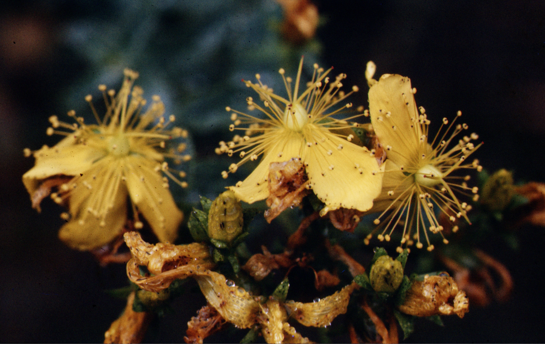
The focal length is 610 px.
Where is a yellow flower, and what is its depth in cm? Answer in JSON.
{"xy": [416, 162], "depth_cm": 7.6}
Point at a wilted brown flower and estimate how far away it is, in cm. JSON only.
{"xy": [435, 297], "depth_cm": 6.9}
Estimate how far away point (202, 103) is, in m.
0.109
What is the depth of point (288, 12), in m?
0.110
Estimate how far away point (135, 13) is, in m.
0.111
